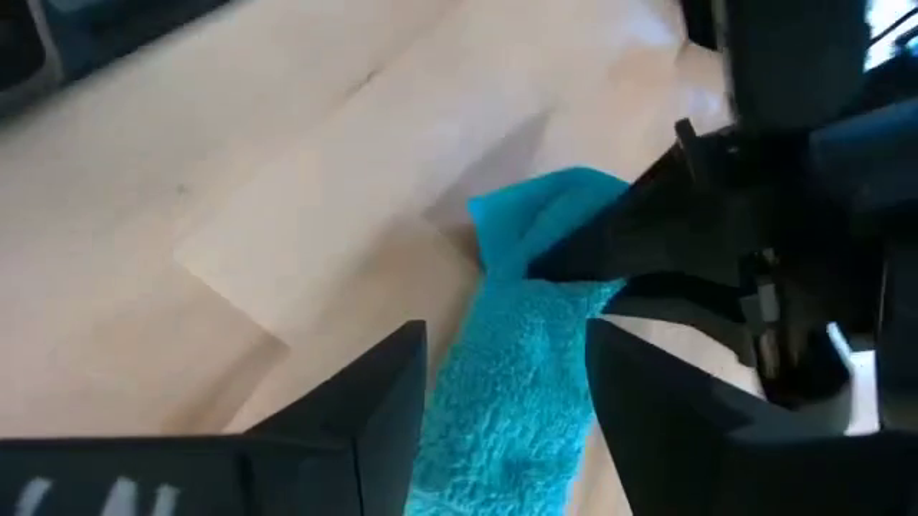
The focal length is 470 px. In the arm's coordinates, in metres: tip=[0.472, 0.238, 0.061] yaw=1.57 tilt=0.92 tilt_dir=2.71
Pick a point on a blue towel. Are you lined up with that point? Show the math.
Blue towel: pixel (508, 414)
Where the gripper would land if lowered straight down: (406, 384)
Offset right in the picture ≈ 0.037 m
Offset up in the picture ≈ -0.008 m
Picture right, in the arm's axes = (cos(yaw), sin(yaw)) = (cos(1.57), sin(1.57)) = (0.001, 1.000)
Picture up, in the arm's axes = (-sin(yaw), cos(yaw)) = (-1.000, 0.001)
Move = offset right × picture right + offset up × picture up = 0.037 × (0.001, 1.000) + (-0.008) × (-1.000, 0.001) = (0.008, 0.037) m
New position = tip + move = (0.472, 0.238) + (0.008, 0.037) = (0.480, 0.275) m
Distance to move = √(0.008² + 0.037²) = 0.038 m
Lined up (within 0.02 m)? 0.038 ≥ 0.02, so no
